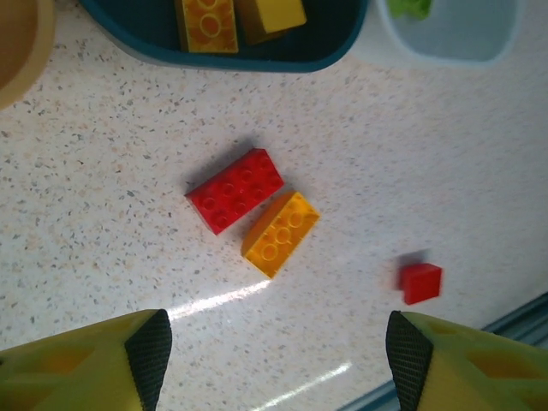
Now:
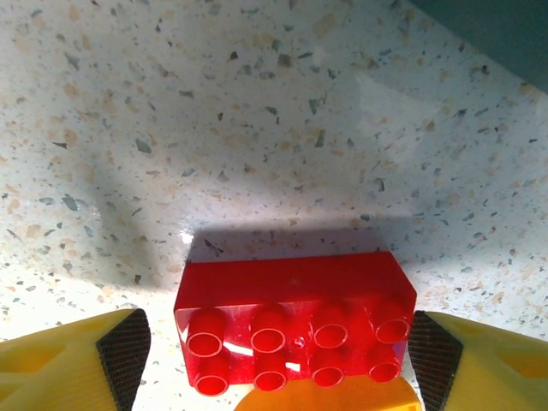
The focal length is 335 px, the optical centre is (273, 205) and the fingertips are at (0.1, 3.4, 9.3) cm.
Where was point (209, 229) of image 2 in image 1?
[185, 175]
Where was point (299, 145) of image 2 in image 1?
[197, 127]
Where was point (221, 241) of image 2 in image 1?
[192, 178]
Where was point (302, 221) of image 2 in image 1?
[216, 154]
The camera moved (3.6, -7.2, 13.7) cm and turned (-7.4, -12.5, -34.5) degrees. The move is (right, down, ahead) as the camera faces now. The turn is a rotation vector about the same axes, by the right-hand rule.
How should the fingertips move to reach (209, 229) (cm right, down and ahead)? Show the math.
Same point in image 1: (185, 175)
Lens distortion: small
Without the rotation = (185, 175) rotated by (7.4, 12.5, 34.5) degrees = (299, 111)
Disparity in y = 111 - 229 = -118 px
Pixels from centre = 111 - 205 = -94 px
Depth = (focal length * move down - pixels from centre * move ahead) / disparity = (335 * (-7.2) - (-94) * 13.7) / (-118) = (-2412 - (-1287.8)) / (-118) = -1124.2 / (-118) = 9.5 cm
Right of the camera = (x - centre x) * depth / focal length = (209 - 273) * 9.5 / 335 = -1.8 cm
Down from the camera = (y - centre y) * depth / focal length = (229 - 205) * 9.5 / 335 = 0.7 cm
From the fingertips = (right, down, depth) - fingertips = (-1.8, 0.7, 9.5) - (0.1, 3.4, 9.3) = (-1.9, -2.7, 0.2) cm
Between the fingers? no
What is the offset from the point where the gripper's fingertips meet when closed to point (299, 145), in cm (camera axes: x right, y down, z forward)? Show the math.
Same point in image 1: (197, 127)
Lens distortion: small
Without the rotation = (197, 127) rotated by (7.4, 12.5, 34.5) degrees = (338, 74)
Disparity in y = 74 - 145 = -71 px
Pixels from centre = 74 - 205 = -131 px
Depth = (focal length * move down - pixels from centre * move ahead) / disparity = (335 * (-7.2) - (-131) * 13.7) / (-71) = (-2412 - (-1794.7)) / (-71) = -617.3 / (-71) = 8.7 cm
Right of the camera = (x - centre x) * depth / focal length = (299 - 273) * 8.7 / 335 = 0.7 cm
Down from the camera = (y - centre y) * depth / focal length = (145 - 205) * 8.7 / 335 = -1.6 cm
From the fingertips = (right, down, depth) - fingertips = (0.7, -1.6, 8.7) - (0.1, 3.4, 9.3) = (0.6, -5.0, -0.6) cm
Between the fingers? no
